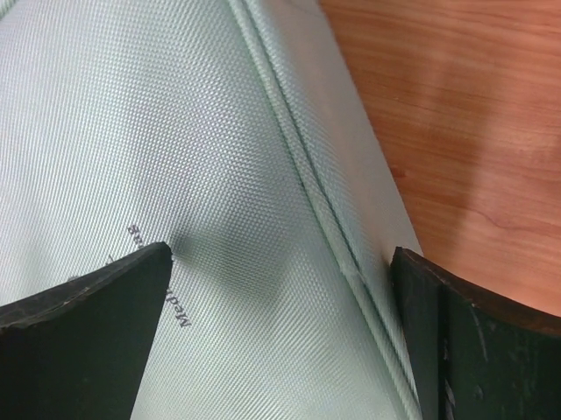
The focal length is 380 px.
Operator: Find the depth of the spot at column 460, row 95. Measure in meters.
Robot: 0.181 m.
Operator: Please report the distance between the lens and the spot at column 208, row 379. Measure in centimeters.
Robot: 18.0 cm.
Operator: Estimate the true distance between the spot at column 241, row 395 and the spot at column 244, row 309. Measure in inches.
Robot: 2.0 in.
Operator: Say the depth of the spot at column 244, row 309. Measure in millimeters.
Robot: 155 mm.
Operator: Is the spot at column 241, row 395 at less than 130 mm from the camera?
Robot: No.
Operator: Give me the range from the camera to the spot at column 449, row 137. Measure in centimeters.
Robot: 18.9 cm.
